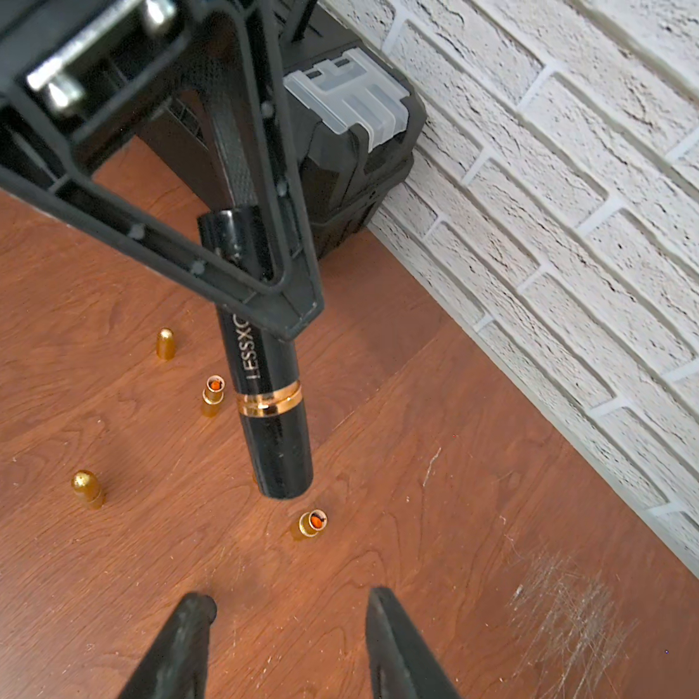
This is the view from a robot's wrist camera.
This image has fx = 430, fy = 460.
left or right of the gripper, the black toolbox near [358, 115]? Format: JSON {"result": "right"}
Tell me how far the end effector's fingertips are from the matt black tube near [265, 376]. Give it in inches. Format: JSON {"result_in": 2.3}
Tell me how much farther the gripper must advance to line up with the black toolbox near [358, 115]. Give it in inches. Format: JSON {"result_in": 16.2}
